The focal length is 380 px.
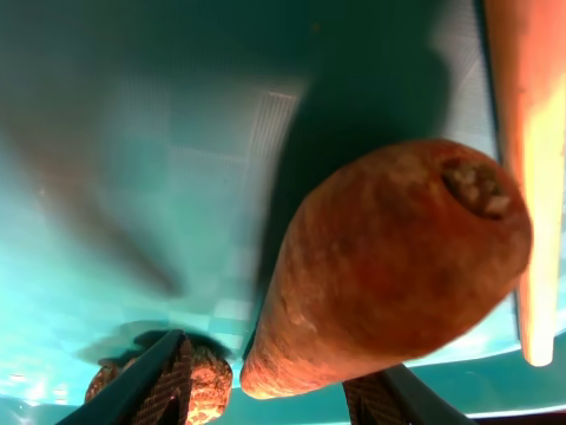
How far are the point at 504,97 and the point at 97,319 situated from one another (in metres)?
0.12

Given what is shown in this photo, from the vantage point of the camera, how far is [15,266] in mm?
92

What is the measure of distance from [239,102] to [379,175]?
0.02 m

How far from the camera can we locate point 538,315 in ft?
0.30

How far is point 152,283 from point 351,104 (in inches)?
2.72

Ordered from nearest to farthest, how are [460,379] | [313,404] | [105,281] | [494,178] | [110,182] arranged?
[494,178] → [110,182] → [105,281] → [460,379] → [313,404]

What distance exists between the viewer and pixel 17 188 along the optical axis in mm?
70

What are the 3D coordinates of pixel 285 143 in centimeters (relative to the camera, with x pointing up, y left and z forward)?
(1.1, 0.0, 6.0)

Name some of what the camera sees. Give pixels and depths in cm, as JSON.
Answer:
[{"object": "cookie", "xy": [205, 384], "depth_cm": 11.9}, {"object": "carrot", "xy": [387, 260], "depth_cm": 4.6}, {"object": "stick", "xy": [535, 177], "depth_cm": 5.8}]

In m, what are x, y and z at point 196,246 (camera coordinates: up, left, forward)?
(-0.007, 0.019, 0.083)

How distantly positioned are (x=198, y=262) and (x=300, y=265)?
3.8cm

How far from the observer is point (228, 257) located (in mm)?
86

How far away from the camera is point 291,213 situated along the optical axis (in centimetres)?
7.3

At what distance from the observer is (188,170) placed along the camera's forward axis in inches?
2.58

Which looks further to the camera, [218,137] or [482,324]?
[482,324]

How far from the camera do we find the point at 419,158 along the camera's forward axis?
0.05 meters

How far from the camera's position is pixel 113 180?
2.67 inches

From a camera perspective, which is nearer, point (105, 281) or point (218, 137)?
point (218, 137)
